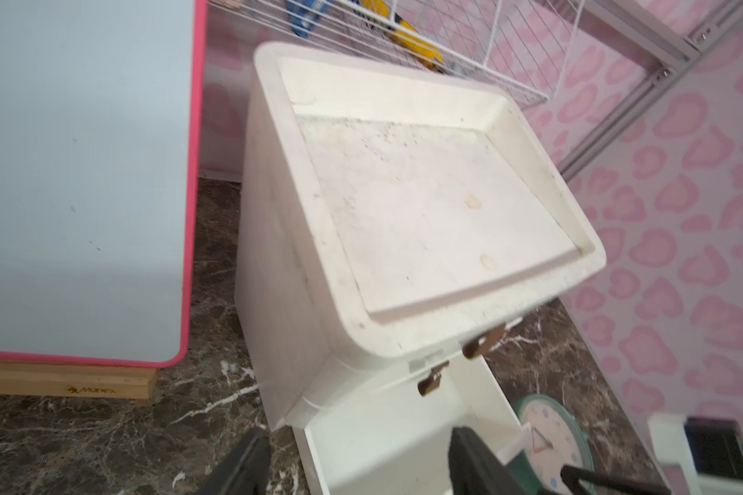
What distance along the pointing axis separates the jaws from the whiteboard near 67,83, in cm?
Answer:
Something like 13.4 cm.
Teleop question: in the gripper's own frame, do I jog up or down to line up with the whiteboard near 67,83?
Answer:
To aim directly at the whiteboard near 67,83, the end effector must shift, in its own frame, up.
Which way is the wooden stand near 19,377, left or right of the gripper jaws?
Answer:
Confirmed: left.
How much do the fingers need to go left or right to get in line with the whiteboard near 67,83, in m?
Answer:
It's 0.165 m to the left.
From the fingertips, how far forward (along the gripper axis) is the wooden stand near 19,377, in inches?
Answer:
4.4 in in the pointing direction.
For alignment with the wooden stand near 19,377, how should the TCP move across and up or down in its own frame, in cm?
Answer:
Go 26.2 cm to the left and 8.6 cm down.
